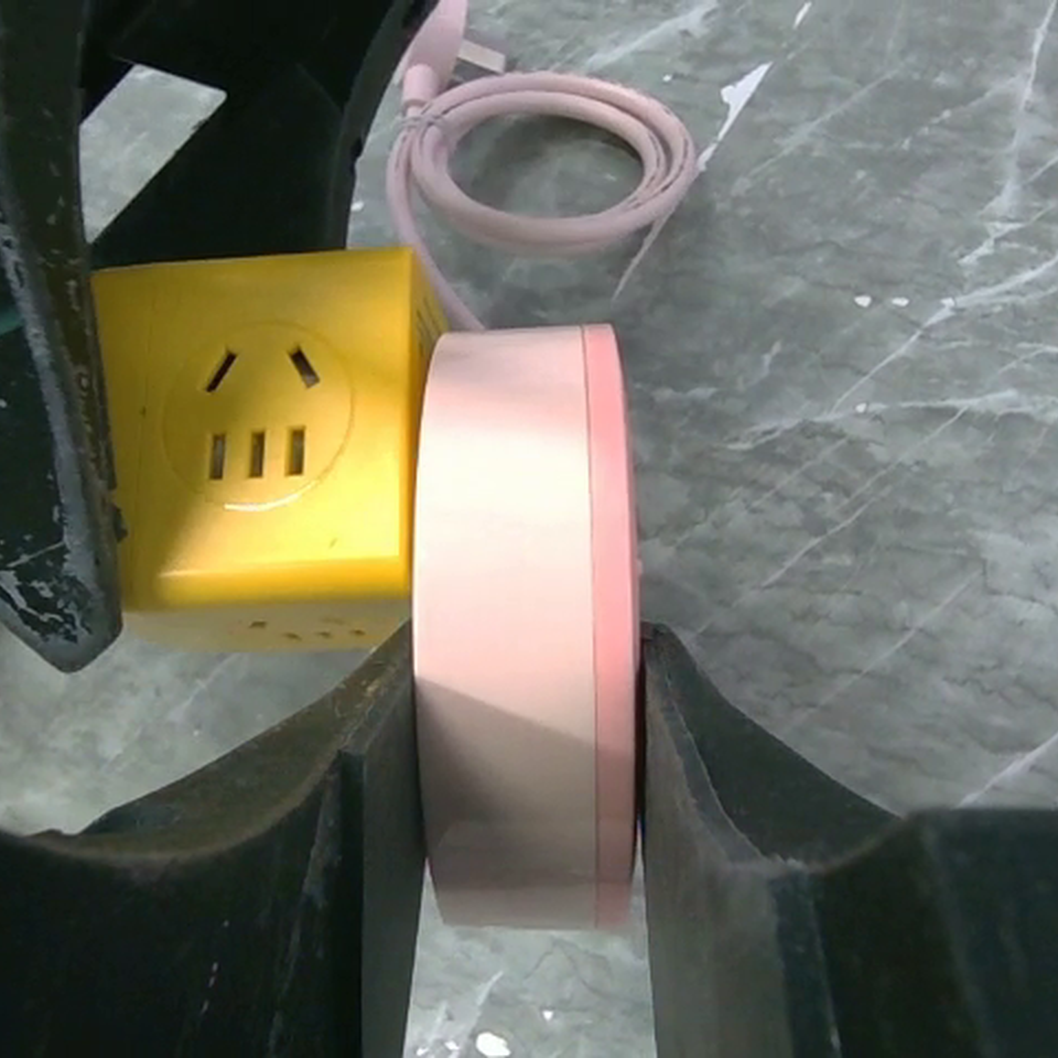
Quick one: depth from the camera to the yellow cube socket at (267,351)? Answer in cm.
14.7 centimeters
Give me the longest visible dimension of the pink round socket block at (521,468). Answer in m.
0.091 meters
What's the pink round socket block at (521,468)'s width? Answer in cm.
3.0 centimeters
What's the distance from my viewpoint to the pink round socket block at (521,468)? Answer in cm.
13.4 centimeters
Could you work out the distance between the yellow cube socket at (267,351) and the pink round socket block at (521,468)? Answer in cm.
4.6 centimeters
